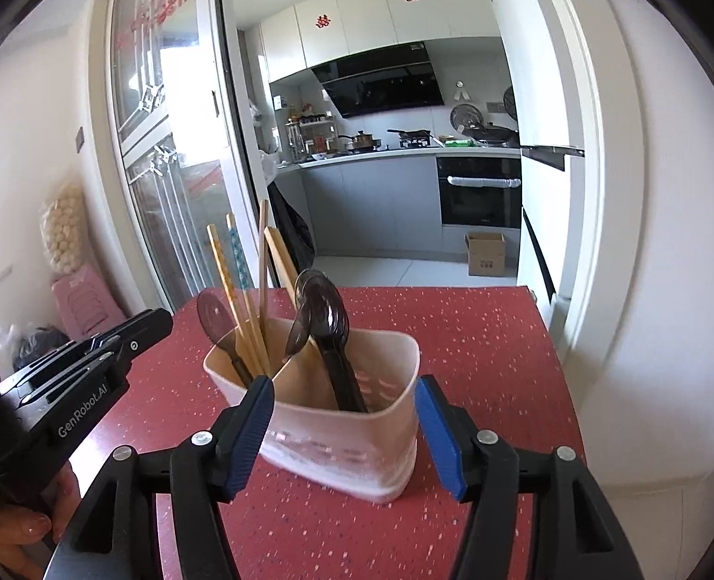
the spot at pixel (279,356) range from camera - 24 centimetres
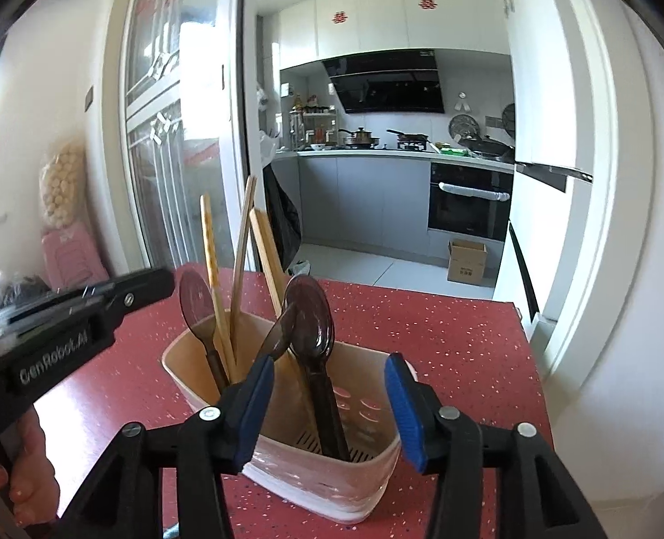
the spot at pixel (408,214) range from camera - 186 centimetres
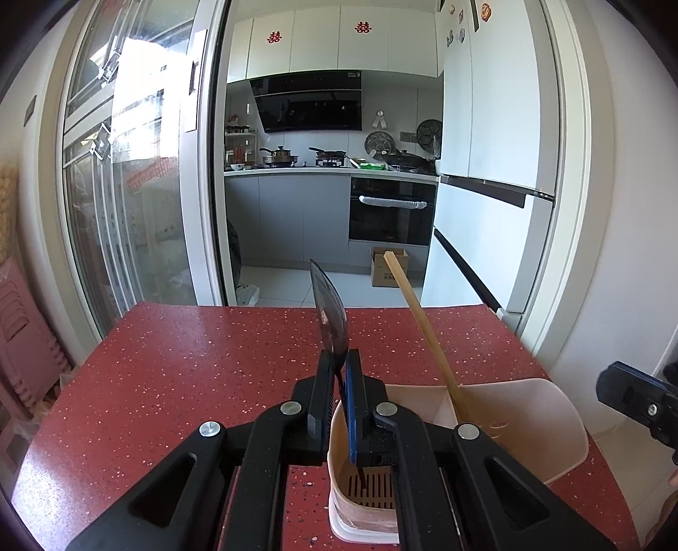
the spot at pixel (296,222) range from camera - 188 centimetres
